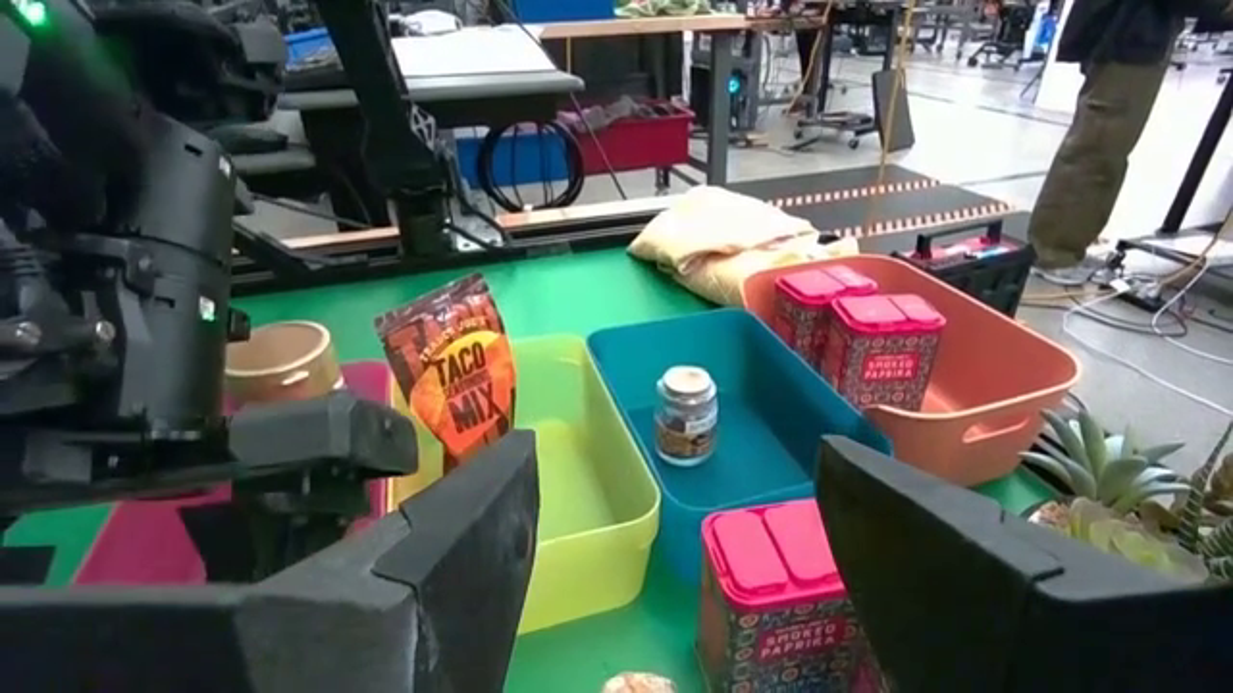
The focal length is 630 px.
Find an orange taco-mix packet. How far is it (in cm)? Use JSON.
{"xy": [449, 376], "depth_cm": 35.7}
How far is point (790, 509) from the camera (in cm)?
25.9
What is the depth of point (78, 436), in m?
0.167
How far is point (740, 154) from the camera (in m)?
3.817
